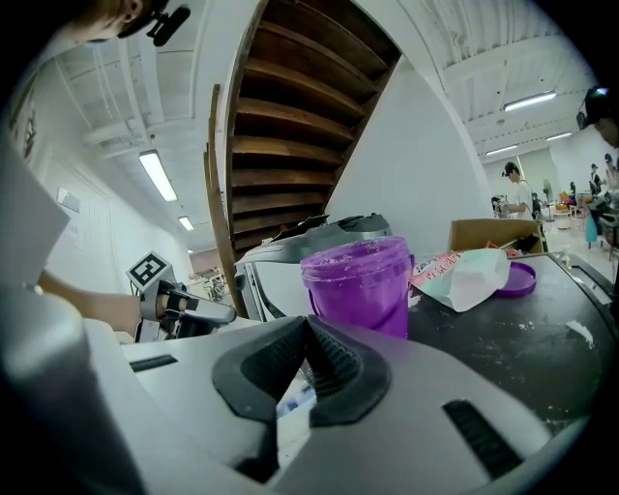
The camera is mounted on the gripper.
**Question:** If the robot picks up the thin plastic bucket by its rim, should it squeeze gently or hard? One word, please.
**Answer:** Gently

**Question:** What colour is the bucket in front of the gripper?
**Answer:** The bucket is purple.

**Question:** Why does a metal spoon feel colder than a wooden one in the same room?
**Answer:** Metal conducts heat away from your hand faster than wood does.

**Question:** What's the length of the vector from pixel <285, 143> to the tub at <357, 281>, in cm? Round it. Answer in a sentence.
**Answer:** It's about 136cm.

**Question:** Of the two, pixel <175, 253> and the tub at <357, 281>, which is closest to the camera? Answer in a sentence.
**Answer:** It looks like the tub at <357, 281> is nearer.

**Question:** Estimate the distance that separates pixel <175, 253> and pixel <273, 251>. I need it in cm. Round it. Answer in a sentence.
**Answer:** I get 399cm.

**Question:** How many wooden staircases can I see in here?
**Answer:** Just one

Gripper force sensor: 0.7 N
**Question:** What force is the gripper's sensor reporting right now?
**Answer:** 0.7 N

